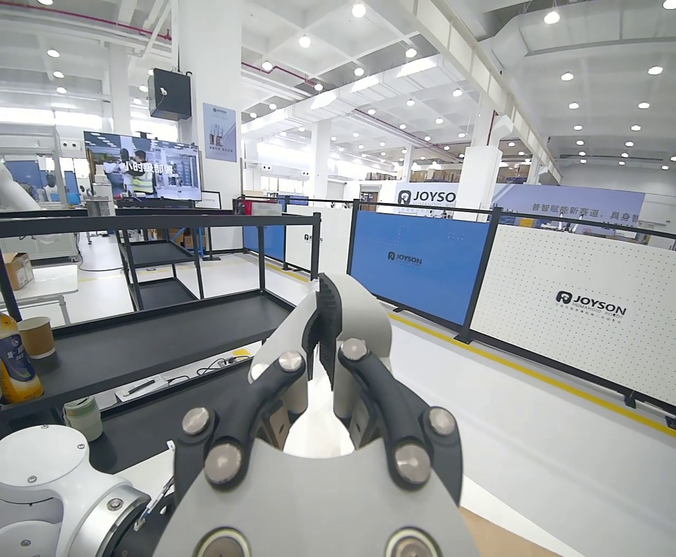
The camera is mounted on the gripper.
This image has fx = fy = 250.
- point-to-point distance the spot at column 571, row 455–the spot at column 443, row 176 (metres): 5.57
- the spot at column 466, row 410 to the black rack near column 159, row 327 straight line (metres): 1.66
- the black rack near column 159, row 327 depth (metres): 0.75
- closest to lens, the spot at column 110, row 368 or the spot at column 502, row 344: spot at column 110, row 368
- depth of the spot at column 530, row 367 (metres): 1.91
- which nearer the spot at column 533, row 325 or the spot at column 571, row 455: spot at column 571, row 455
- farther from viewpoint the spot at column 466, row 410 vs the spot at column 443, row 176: spot at column 443, row 176
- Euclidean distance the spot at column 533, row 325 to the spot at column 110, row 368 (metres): 2.43
